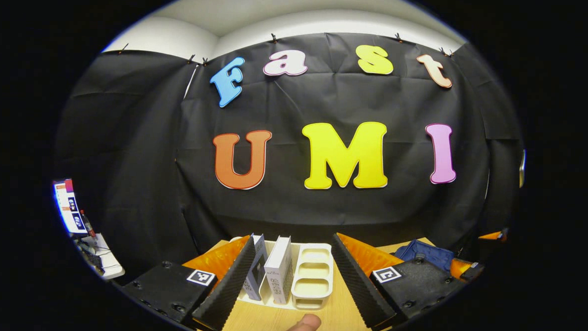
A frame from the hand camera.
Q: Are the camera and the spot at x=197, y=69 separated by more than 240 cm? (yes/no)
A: no
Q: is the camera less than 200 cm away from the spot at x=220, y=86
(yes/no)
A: yes
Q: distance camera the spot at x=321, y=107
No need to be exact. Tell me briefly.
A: Roughly 71 cm.
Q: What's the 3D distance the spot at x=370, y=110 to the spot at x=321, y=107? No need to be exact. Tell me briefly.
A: roughly 24 cm
